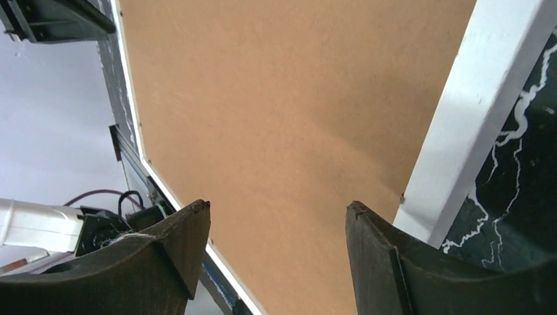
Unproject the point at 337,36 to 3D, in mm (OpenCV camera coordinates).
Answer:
(28, -58, 164)

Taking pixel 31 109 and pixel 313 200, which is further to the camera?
pixel 31 109

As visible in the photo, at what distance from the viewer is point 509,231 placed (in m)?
0.140

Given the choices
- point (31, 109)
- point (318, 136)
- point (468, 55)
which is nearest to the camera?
point (468, 55)

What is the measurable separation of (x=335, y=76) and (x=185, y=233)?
10.6cm

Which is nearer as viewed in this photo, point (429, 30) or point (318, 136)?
point (429, 30)

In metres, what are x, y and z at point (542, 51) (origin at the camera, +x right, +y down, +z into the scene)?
(0.093, -0.037, 0.115)

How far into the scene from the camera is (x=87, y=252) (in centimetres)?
49.9

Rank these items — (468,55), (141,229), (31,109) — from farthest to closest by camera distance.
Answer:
(31,109)
(141,229)
(468,55)

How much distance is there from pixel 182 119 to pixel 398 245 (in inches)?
11.90

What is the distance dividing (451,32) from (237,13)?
0.142 meters

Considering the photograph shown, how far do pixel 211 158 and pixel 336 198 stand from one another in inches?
6.36

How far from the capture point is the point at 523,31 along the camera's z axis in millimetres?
98

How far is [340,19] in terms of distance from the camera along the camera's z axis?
159 millimetres

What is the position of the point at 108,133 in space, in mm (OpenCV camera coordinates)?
(-383, -54, 777)

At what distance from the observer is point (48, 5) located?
1.280 feet

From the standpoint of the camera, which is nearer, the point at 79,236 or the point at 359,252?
the point at 359,252

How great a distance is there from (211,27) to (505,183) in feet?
0.700

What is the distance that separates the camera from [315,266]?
0.234 m

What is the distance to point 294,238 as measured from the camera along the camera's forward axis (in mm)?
245

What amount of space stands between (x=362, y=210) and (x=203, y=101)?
0.695 feet

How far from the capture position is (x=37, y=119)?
67.8 cm

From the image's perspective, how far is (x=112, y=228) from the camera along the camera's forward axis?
518mm
